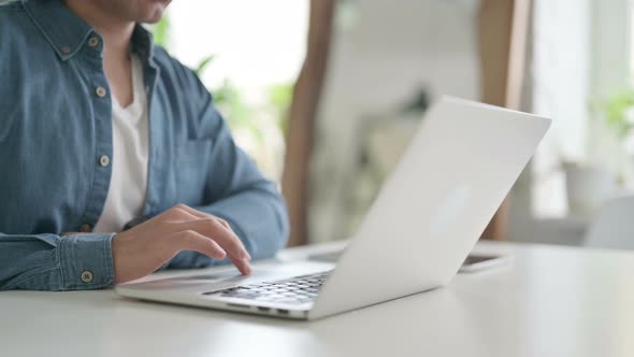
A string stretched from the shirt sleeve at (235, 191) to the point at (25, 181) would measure 0.34 m.
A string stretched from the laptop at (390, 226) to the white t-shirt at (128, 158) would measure 0.53 m.
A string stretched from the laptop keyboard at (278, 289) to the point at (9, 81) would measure 0.43 m.
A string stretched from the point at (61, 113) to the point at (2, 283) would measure 0.24 m.
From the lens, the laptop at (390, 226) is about 0.95 m away.
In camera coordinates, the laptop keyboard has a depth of 1.06 m.
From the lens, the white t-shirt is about 1.39 m away.
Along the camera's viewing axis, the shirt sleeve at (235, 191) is 1.52 m out.
